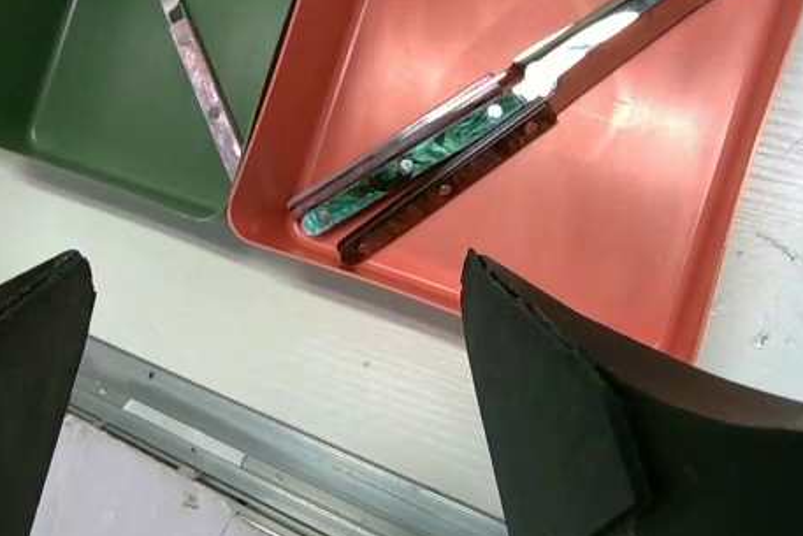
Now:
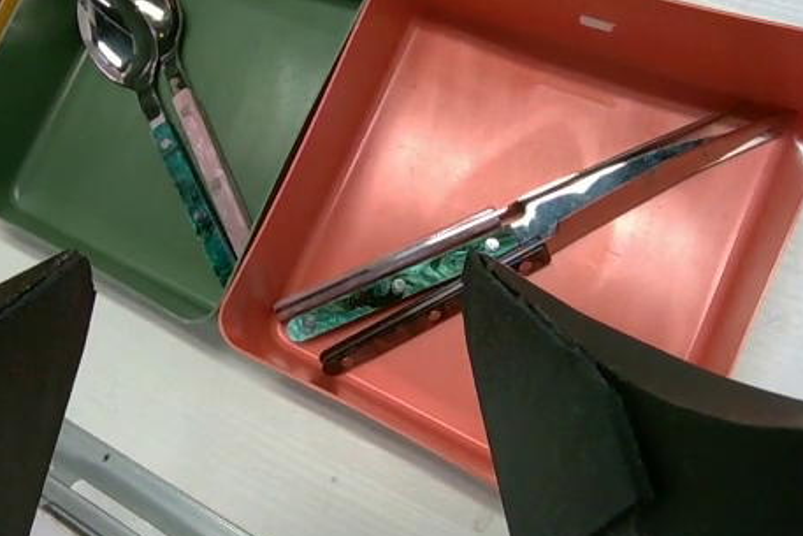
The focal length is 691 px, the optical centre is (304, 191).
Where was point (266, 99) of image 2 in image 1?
[256, 6]
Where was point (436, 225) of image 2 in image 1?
[437, 101]
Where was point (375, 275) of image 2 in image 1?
[381, 159]
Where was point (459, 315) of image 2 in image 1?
[471, 188]
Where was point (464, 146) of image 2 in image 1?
[457, 19]
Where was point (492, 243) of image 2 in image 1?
[495, 110]
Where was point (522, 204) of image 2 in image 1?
[521, 66]
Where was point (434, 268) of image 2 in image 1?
[440, 143]
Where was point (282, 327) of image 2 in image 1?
[297, 224]
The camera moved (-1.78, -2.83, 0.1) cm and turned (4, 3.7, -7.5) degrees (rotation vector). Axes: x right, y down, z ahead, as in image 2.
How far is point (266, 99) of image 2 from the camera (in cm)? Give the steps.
In image 1: (256, 6)
Lens distortion: small
Corrected for the turn = (256, 6) rotated by (-4, -3.7, 7.5) degrees = (233, 48)
Shift in y = 48 − 99 = -51 px
Pixels from centre = 48 − 191 = -143 px
Depth = (focal length × move down − pixels from centre × move ahead) / shift = (691 × (-2.83) − (-143) × 0.1) / (-51) = (-1955.53 − (-14.3)) / (-51) = -1941.23 / (-51) = 38.1 cm
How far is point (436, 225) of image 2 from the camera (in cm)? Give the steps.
In image 1: (437, 101)
Lens distortion: small
Corrected for the turn = (437, 101) rotated by (-4, -3.7, 7.5) degrees = (398, 165)
Shift in y = 165 − 225 = -60 px
Pixels from centre = 165 − 191 = -26 px
Depth = (focal length × move down − pixels from centre × move ahead) / shift = (691 × (-2.83) − (-26) × 0.1) / (-60) = (-1955.53 − (-2.6)) / (-60) = -1952.93 / (-60) = 32.5 cm
